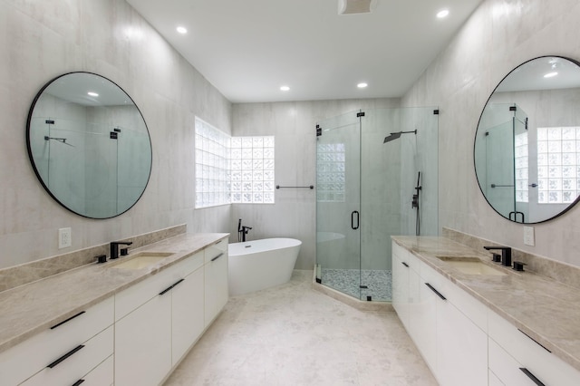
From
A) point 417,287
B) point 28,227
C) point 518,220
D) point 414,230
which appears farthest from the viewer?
point 414,230

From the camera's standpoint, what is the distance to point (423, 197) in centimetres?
301

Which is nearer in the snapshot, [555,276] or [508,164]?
[555,276]

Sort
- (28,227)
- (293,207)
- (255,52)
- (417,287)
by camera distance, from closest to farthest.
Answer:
1. (28,227)
2. (417,287)
3. (255,52)
4. (293,207)

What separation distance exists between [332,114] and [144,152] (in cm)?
296

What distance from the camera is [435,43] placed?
2.46 metres

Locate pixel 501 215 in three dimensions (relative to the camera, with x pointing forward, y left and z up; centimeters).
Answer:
(172, -148, -16)

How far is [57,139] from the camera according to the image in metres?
1.41

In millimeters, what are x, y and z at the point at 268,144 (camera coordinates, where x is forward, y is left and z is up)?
(4312, 373, 849)

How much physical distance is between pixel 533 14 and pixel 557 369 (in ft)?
5.99

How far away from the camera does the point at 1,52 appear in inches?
45.9

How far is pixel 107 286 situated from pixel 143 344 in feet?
1.44

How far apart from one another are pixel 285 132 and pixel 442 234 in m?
2.76

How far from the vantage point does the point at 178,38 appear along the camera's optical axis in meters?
2.39

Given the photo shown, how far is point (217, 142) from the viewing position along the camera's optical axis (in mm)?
3832

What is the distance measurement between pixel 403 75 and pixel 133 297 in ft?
11.9

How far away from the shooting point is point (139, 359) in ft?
4.45

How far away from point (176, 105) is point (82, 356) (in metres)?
2.28

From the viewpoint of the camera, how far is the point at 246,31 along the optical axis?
228 centimetres

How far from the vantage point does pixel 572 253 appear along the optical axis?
1.23 metres

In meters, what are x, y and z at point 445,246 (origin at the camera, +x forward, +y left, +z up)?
(2.11, -1.33, -0.46)

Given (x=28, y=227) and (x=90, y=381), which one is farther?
(x=28, y=227)

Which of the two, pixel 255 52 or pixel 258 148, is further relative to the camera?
pixel 258 148
